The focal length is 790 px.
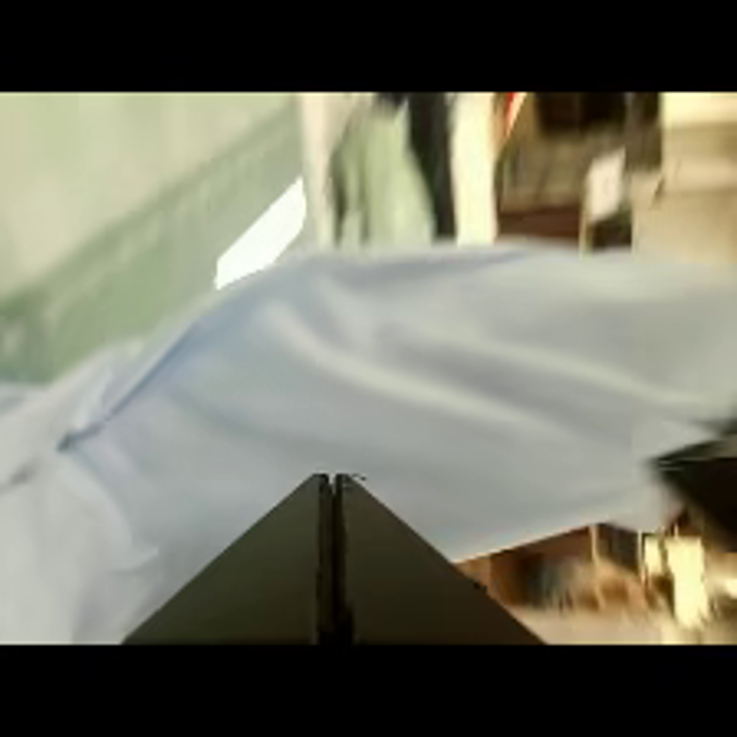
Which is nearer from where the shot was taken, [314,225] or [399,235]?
[314,225]

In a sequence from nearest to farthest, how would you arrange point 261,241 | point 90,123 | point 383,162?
point 90,123 → point 261,241 → point 383,162

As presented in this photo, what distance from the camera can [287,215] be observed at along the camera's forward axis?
68.4cm

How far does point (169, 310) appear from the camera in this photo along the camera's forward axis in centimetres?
50.9

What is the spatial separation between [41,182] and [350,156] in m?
0.485

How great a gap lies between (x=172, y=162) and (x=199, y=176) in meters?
0.033

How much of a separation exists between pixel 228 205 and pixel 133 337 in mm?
153

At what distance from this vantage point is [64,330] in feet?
1.357

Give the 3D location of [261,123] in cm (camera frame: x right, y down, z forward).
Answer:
(-6.4, -20.2, 61.9)

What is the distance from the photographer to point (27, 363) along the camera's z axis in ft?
1.276

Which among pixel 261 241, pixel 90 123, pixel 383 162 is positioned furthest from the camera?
pixel 383 162

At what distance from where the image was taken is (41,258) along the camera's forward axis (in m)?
0.392

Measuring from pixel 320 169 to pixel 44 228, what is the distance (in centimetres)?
39.8

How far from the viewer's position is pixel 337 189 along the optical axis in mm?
794

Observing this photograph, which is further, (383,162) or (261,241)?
(383,162)

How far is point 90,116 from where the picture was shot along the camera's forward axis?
41.7cm

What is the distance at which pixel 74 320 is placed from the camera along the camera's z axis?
0.420 m

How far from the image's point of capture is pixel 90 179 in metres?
0.423

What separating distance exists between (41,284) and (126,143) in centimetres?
10.8

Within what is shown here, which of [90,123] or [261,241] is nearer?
[90,123]

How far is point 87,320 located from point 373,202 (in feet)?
1.609

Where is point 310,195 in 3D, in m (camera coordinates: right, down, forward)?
(-0.030, -0.171, 0.729)

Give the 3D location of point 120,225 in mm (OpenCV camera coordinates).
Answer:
(-128, -89, 452)
